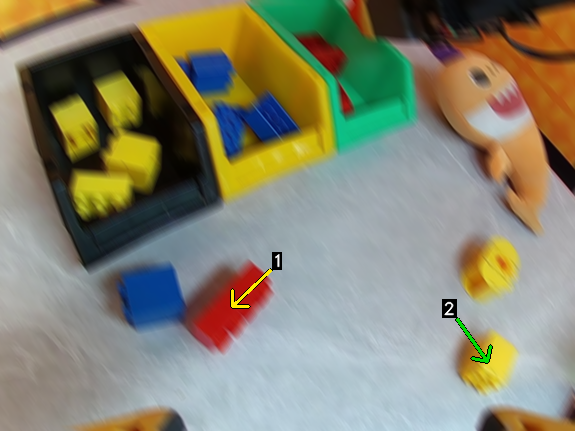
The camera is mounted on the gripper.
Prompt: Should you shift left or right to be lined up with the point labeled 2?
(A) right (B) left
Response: A

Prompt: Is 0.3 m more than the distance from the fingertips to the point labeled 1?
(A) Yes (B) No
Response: A

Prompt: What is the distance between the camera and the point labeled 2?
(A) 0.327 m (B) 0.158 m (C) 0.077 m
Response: A

